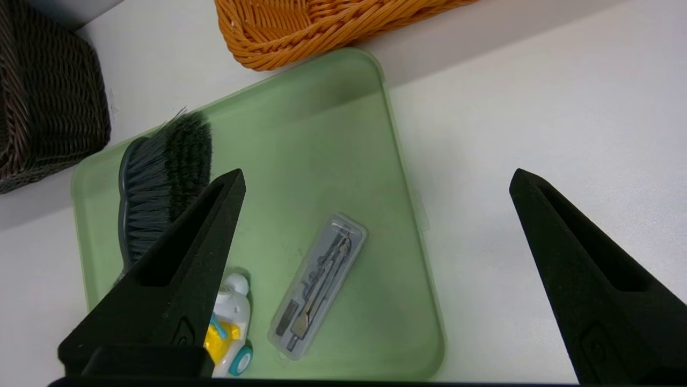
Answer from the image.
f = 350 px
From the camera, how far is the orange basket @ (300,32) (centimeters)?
21.0
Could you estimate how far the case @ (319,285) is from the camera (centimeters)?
28.1
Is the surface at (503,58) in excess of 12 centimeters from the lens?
Yes.
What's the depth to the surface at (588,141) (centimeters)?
23.0
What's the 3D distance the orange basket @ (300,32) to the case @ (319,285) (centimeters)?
18.6
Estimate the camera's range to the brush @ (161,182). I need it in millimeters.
291
